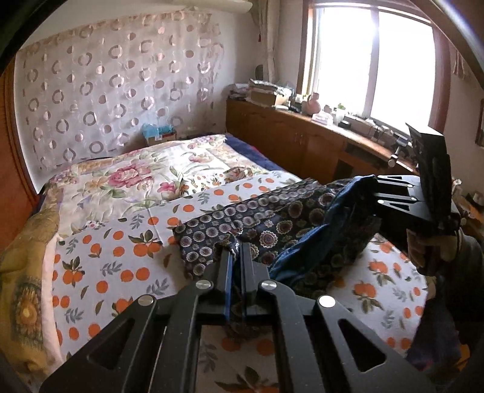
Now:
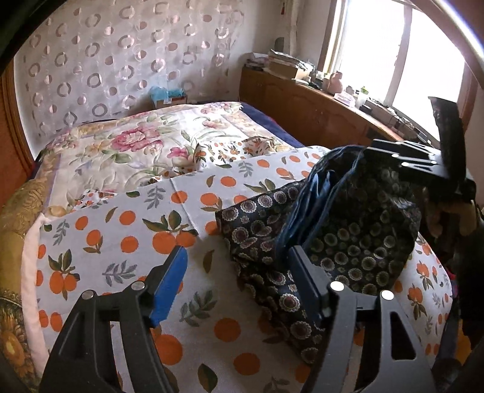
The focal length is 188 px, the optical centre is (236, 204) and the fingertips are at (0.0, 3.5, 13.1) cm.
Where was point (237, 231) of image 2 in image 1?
[183, 238]
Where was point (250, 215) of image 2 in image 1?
[193, 228]
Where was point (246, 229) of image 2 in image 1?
[190, 237]
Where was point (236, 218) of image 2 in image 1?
[183, 230]
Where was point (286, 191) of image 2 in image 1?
[224, 210]
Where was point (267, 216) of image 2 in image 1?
[206, 228]
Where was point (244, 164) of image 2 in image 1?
[203, 195]
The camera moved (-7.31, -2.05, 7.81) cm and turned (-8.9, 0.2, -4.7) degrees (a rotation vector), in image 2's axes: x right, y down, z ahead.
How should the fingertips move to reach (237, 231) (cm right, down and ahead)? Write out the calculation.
Same point in image 1: (183, 238)
Lens distortion: too large to triangulate
Depth: about 16.4 cm
Right of the camera = (x - centre x) * depth / focal length = (237 - 236) * 16.4 / 188 = 0.1 cm
Down from the camera = (y - centre y) * depth / focal length = (231 - 204) * 16.4 / 188 = 2.4 cm
From the fingertips = (right, down, depth) - fingertips = (0.1, 2.4, 16.4) - (0.0, 3.5, 13.1) = (0.1, -1.1, 3.3) cm
Would closing now pinch that exact spot? no
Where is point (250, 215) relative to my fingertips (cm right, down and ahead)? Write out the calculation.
Same point in image 1: (193, 228)
Lens distortion: small
Without the rotation = (193, 228) rotated by (8.9, -0.2, 4.7) degrees = (192, 195)
Shift in x = 192 - 250 = -58 px
Pixels from centre = 192 - 236 = -44 px
Depth = (focal length * move right - pixels from centre * move ahead) / shift = (188 * (-7.31) - (-44) * 7.81) / (-58) = (-1374.28 - (-343.64)) / (-58) = -1030.64 / (-58) = 17.8 cm
Right of the camera = (x - centre x) * depth / focal length = (250 - 236) * 17.8 / 188 = 1.3 cm
Down from the camera = (y - centre y) * depth / focal length = (215 - 204) * 17.8 / 188 = 1.0 cm
From the fingertips = (right, down, depth) - fingertips = (1.3, 1.0, 17.8) - (0.0, 3.5, 13.1) = (1.3, -2.5, 4.7) cm
Would closing now pinch that exact spot? no
